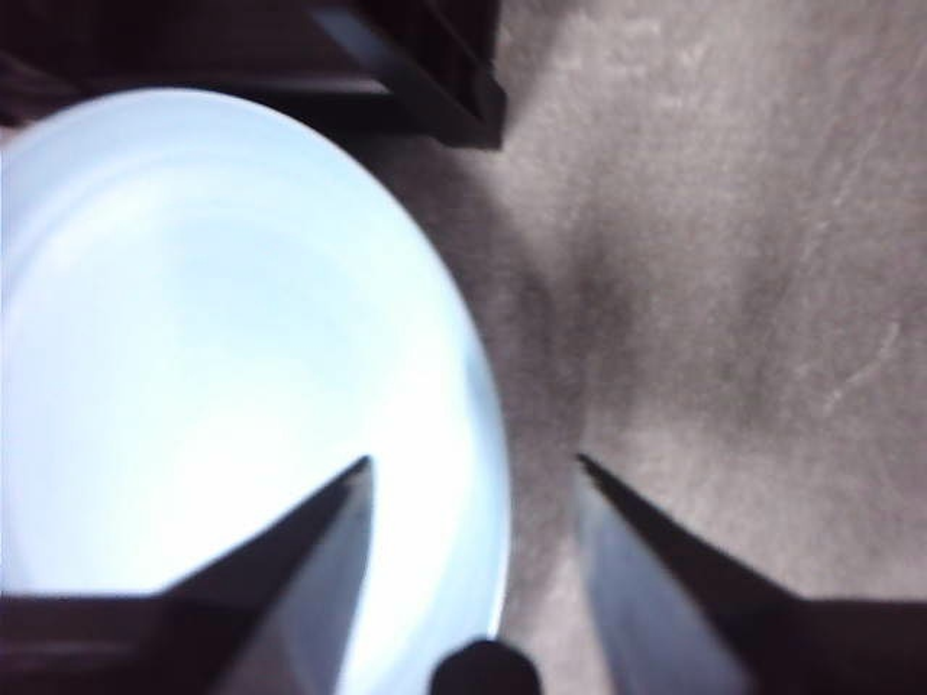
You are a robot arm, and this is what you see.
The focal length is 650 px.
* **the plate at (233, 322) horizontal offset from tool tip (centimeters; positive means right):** -7.0
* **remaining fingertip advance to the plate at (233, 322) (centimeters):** 6.6
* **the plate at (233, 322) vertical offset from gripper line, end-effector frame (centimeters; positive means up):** 0.9
